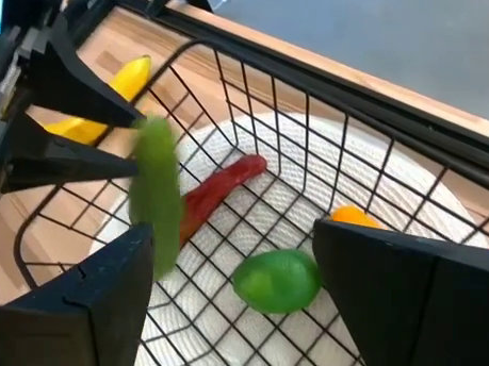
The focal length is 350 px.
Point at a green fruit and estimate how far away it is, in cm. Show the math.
Location: (276, 277)
Edges: (270, 251), (282, 312)
Span in the image = sqrt((282 - 270)**2 + (312 - 251)**2) = 62 px
Physical span ~ 4.5 cm
Depth = focal length * physical span / span in the image = 350 * 4.5 / 62 = 25.4 cm
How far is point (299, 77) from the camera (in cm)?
35.2
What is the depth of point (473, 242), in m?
0.258
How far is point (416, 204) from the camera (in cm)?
28.2
